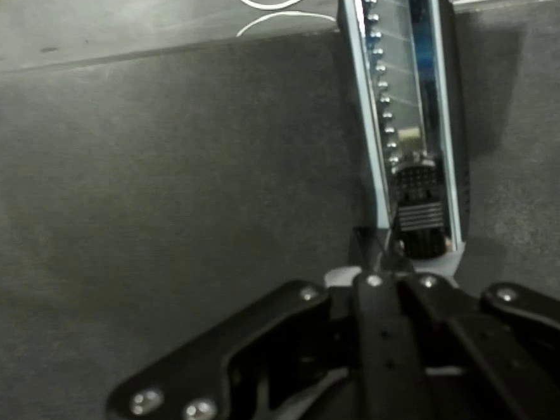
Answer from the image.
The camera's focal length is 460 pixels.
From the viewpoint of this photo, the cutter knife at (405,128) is 14.7 centimetres away.
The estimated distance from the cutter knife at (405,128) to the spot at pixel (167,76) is 8.6 centimetres.
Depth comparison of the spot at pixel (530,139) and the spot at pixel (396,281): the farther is the spot at pixel (530,139).
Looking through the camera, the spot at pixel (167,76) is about 16.9 centimetres away.
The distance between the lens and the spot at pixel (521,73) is 15.5 centimetres.
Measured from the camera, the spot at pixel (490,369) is 8.6 centimetres away.
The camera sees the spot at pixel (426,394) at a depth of 7.7 centimetres.
